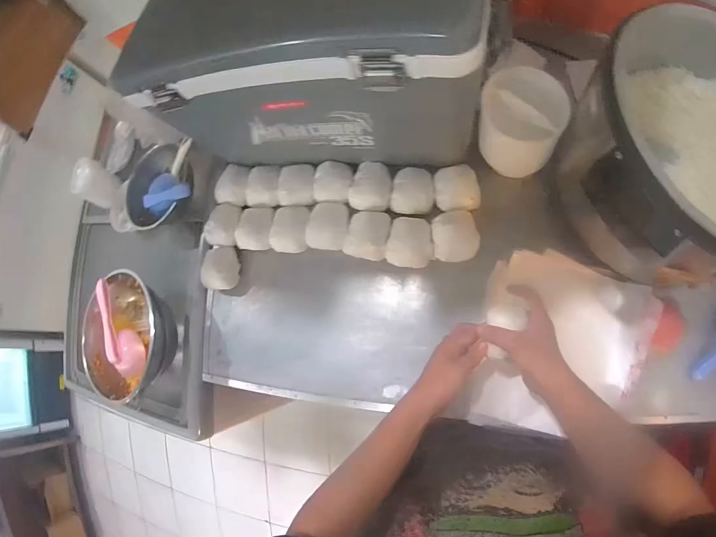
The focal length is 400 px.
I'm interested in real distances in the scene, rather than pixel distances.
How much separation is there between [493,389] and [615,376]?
20.9 cm

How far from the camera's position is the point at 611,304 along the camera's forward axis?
0.559 meters

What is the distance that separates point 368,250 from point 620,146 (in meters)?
0.431

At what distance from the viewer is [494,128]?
1.739 ft

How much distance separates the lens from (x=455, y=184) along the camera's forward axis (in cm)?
64.4

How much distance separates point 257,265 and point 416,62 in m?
0.495

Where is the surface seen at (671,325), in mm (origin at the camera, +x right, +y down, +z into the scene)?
(526, 95, 519)

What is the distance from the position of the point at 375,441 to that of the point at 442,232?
0.348 m

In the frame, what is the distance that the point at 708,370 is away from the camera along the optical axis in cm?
49.5

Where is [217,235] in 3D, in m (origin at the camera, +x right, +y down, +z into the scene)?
(-0.288, -0.067, 0.769)

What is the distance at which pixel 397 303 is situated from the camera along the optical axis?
669mm

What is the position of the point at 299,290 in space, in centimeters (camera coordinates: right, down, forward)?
(-10.6, 3.8, 71.0)

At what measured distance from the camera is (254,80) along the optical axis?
41.8 cm

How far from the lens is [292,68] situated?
0.397 meters

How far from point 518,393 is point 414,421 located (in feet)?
0.737

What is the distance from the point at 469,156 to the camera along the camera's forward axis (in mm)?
644

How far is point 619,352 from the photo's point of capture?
0.534 meters
